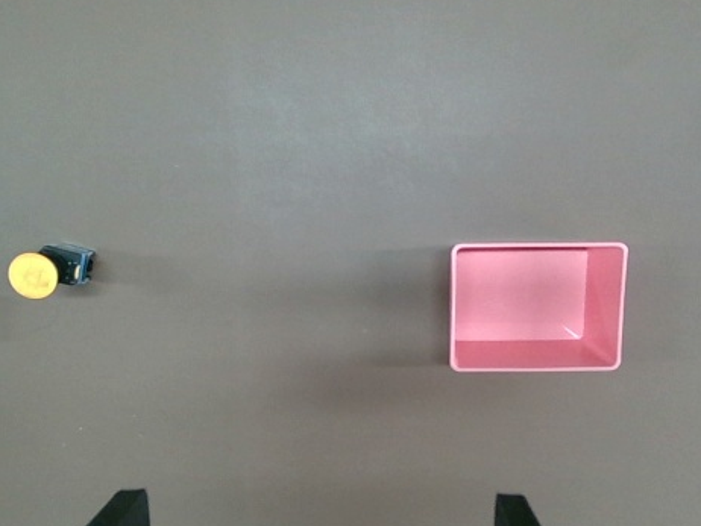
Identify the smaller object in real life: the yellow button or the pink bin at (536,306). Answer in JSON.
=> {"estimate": "yellow button"}
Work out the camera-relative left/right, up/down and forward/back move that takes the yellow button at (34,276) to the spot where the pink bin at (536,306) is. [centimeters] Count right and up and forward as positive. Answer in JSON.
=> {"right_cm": 43.5, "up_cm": -2.6, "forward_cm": 7.3}
